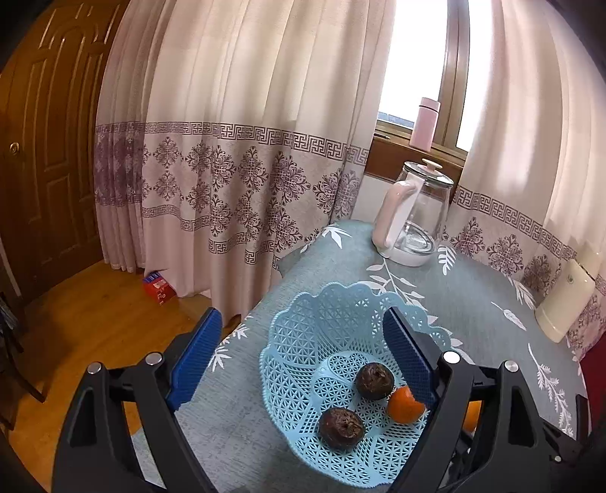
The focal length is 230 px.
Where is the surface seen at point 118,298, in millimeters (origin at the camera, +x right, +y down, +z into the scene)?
(-1023, 279, 992)

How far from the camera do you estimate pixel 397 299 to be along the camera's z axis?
25.9 centimetres

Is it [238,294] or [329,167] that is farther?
[238,294]

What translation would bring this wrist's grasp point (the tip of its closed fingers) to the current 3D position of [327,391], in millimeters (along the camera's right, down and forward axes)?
(26, 103, 64)

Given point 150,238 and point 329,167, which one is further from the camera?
point 150,238

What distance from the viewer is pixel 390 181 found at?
0.62 metres

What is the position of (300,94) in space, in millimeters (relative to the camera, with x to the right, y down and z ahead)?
(0, -428, 549)

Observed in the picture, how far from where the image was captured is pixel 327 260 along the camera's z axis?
0.38 meters

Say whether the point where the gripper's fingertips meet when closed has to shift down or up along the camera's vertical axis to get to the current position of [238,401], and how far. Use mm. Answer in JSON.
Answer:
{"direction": "down", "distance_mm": 101}

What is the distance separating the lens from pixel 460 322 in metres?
0.31

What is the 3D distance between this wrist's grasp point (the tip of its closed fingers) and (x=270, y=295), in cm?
17.3

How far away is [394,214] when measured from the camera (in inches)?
14.49

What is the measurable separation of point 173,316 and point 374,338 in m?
1.09

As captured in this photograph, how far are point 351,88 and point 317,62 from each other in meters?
0.12

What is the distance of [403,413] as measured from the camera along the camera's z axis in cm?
16.1

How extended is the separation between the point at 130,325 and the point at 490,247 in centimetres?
150.6

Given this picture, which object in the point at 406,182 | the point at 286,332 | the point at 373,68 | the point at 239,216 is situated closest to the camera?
the point at 286,332

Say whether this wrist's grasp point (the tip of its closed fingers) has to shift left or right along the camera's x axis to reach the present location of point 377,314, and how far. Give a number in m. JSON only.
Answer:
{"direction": "right", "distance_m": 0.092}

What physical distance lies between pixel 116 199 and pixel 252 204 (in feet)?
2.90

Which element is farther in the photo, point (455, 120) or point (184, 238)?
point (184, 238)

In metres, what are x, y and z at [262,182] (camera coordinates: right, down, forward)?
(-0.113, -0.195, 0.669)

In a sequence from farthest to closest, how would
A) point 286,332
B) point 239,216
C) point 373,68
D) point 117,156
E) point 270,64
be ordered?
1. point 117,156
2. point 239,216
3. point 270,64
4. point 373,68
5. point 286,332

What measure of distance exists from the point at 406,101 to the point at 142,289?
1.55 m

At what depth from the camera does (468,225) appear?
52.1cm

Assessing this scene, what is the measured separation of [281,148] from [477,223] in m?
0.61

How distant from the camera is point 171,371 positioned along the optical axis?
0.215ft

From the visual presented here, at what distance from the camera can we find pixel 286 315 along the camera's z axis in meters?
0.20
